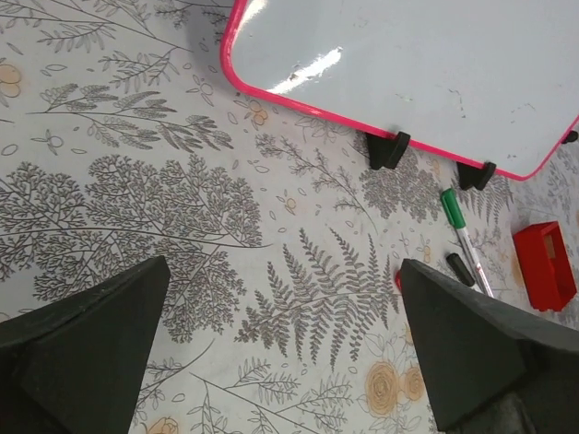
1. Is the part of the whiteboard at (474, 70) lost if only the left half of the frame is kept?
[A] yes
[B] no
A
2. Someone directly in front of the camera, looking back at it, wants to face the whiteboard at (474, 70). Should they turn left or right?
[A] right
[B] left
B
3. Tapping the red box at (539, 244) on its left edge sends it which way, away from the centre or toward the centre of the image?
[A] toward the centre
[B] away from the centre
B
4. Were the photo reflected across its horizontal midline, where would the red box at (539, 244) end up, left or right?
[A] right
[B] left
A
